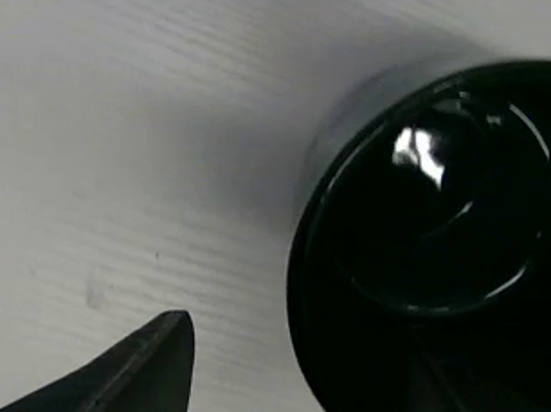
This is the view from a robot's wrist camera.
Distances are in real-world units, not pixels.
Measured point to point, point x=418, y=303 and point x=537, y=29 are 8.8 centimetres apart.
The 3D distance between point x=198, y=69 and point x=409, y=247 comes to 8.2 centimetres.
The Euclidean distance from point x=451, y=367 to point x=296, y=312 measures 3.6 centimetres.
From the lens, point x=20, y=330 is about 22.8 centimetres away.
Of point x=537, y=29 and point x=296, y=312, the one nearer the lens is point x=296, y=312.
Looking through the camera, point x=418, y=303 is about 21.4 centimetres away.
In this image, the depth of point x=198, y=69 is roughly 20.9 centimetres.
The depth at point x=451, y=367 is 10.5 centimetres.
